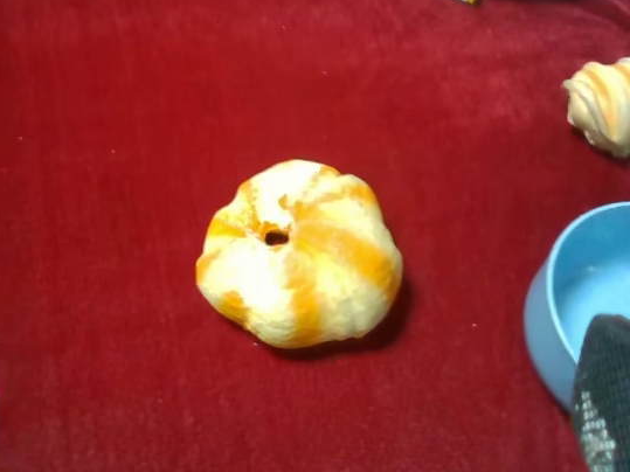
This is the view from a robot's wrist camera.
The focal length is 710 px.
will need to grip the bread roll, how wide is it Roughly 10.9 centimeters
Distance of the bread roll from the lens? Roughly 34.5 centimeters
